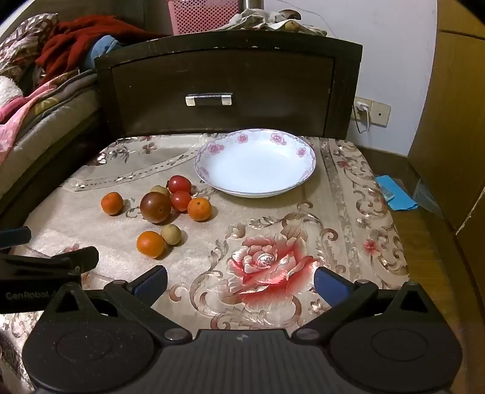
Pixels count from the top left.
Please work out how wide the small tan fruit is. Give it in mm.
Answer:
22
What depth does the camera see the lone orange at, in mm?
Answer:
287
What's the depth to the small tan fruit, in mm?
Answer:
253
